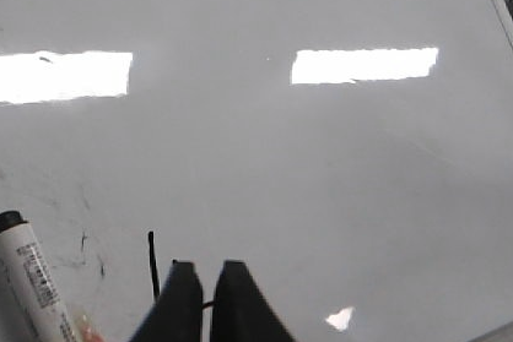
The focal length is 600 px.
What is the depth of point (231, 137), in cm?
34.3
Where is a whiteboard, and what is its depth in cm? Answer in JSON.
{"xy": [388, 188], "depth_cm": 40.3}
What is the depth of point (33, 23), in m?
0.30
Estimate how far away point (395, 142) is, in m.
0.42
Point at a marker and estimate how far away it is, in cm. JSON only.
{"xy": [15, 243], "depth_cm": 23.6}
